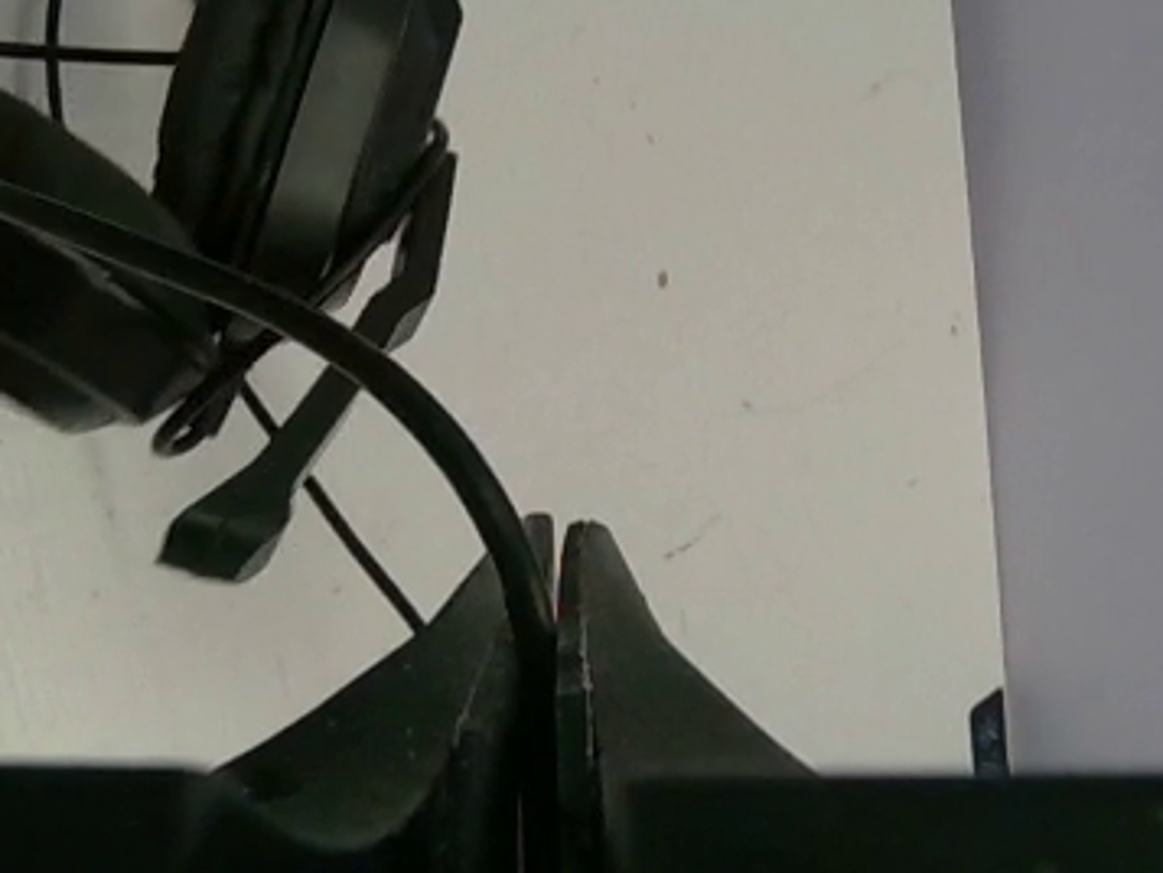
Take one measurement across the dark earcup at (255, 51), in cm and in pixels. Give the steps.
Physical size ~ 2.2 cm
Opposite edges: (188, 33), (307, 66)
Size in the image = sqrt((307 - 188)**2 + (66 - 33)**2) = 123 px
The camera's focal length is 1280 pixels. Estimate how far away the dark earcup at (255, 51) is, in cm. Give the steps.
Distance from the camera = focal length * physical size / size in the image = 1280 * 2.2 / 123 = 22.9 cm
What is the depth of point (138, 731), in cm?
38.7
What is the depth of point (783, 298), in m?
0.563
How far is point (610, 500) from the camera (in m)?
0.507
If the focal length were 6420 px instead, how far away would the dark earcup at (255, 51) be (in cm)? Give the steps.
Distance from the camera = focal length * physical size / size in the image = 6420 * 2.2 / 123 = 114.8 cm
